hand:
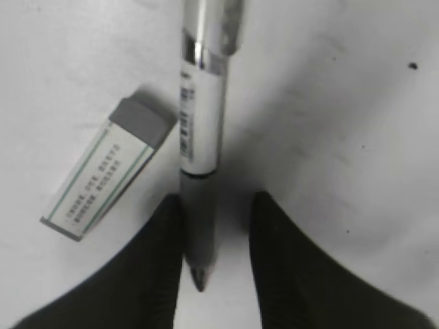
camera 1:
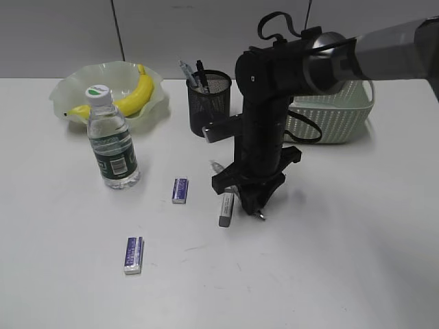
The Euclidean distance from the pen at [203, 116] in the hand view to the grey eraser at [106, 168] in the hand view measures three centimetres.
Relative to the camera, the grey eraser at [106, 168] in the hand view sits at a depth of ten centimetres.
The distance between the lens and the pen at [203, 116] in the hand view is nine centimetres.
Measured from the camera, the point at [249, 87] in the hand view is ten centimetres away.
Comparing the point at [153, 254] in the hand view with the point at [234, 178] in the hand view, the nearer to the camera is the point at [153, 254] in the hand view.
